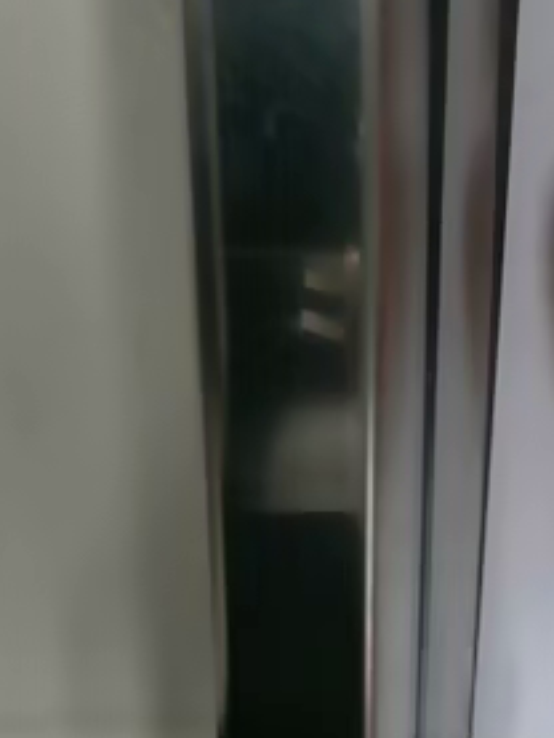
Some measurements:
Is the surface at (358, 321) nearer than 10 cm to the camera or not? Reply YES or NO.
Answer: YES
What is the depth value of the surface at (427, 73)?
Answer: Roughly 6.4 cm from the viewpoint.
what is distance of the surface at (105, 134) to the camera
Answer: Its depth is about 9.1 cm.
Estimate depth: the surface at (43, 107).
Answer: Looks like 9.0 cm.
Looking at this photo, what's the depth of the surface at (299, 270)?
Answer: 6.1 cm.
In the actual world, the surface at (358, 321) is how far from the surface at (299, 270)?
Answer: 0.5 cm or so.
